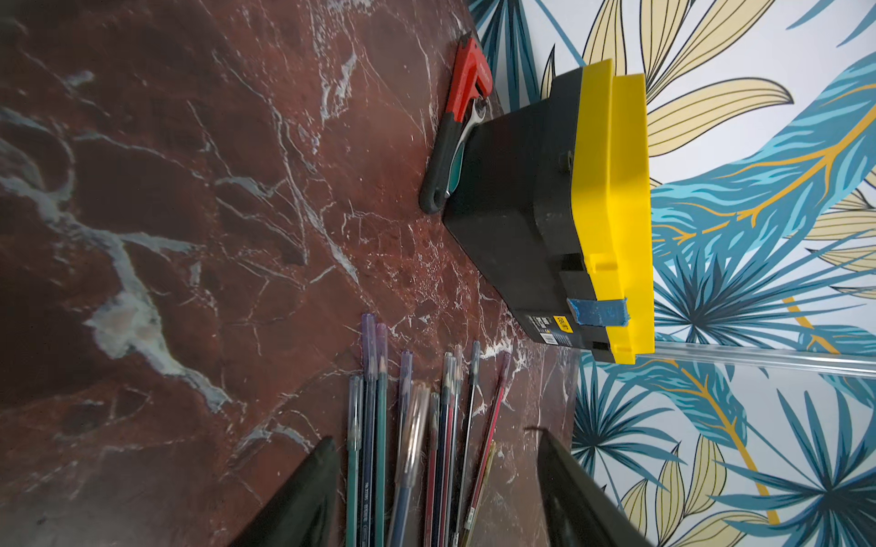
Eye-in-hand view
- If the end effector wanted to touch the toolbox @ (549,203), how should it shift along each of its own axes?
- right 87 mm, up 25 mm, forward 173 mm
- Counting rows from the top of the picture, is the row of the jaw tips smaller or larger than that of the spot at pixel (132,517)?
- smaller
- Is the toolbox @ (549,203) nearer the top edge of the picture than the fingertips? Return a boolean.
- true
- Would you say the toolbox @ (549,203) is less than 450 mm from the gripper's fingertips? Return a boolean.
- true
